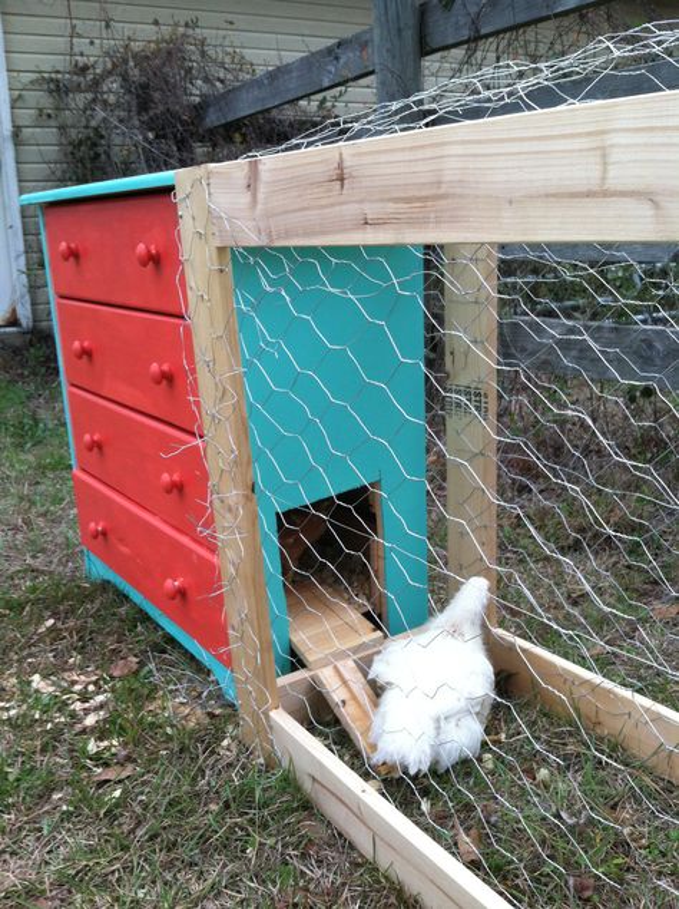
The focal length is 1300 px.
**Question:** What's the 3D distance the wooden ramp at <335, 653> to the 2x4 lumber at <228, 460>? (Unit: meters)
**Answer:** Around 0.40m

**Question:** depth from camera for the red drawer front at <155, 562>
(Unit: meters)
**Answer:** Around 2.34m

**Question:** how far away is the red drawer front at <155, 562> from the red dresser at <135, 406>
(Unit: meters)
**Answer:** Around 0.28m

**Question:** Tell me the distance between pixel <184, 488> and pixel <143, 200>. (Unit: meters)
**Answer:** Around 0.48m

**Question:** which is deeper the 2x4 lumber at <228, 460> or the red dresser at <135, 406>
**Answer:** The red dresser

**Question:** In this photo, does the wooden ramp at <335, 653> lie less than 1m from the point the shot was taken from?
**Answer:** Nope

